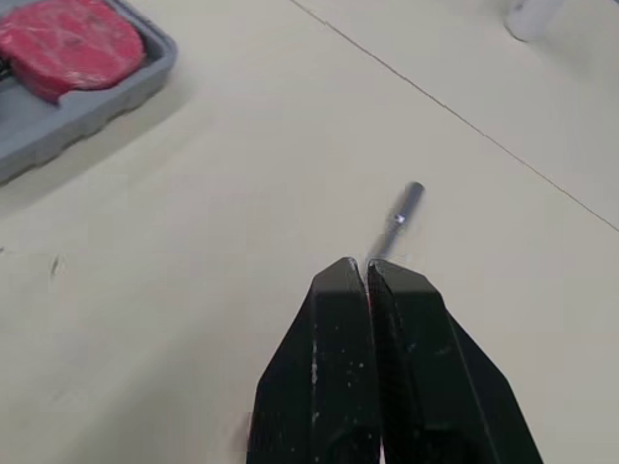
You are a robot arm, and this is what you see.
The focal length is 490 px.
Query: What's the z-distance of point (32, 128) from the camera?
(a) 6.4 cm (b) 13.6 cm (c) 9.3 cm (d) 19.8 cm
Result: (d)
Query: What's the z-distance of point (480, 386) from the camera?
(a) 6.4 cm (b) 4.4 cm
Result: (a)
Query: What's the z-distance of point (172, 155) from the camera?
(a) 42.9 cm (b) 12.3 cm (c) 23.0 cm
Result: (c)
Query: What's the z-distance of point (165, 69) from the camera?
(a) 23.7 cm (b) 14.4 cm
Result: (a)
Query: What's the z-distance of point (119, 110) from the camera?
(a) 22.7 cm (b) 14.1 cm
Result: (a)
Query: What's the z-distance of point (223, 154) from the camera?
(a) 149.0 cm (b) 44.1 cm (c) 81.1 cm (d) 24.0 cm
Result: (d)
